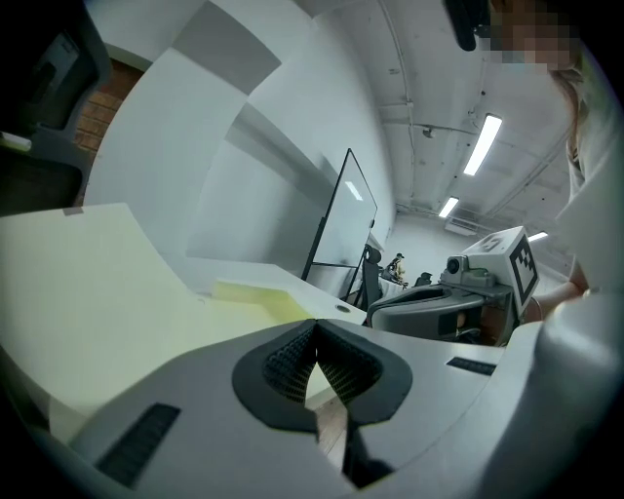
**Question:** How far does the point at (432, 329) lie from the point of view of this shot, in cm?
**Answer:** Somewhere near 9.2 cm.

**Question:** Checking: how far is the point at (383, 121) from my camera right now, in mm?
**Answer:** Looks like 1666 mm.

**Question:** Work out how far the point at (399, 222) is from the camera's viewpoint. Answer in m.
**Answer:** It's 4.363 m away.

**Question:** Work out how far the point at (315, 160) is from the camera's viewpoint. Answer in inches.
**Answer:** About 36.0 in.

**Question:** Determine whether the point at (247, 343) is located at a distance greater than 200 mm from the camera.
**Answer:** no

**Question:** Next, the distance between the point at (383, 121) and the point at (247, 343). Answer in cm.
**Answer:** It's about 275.7 cm.

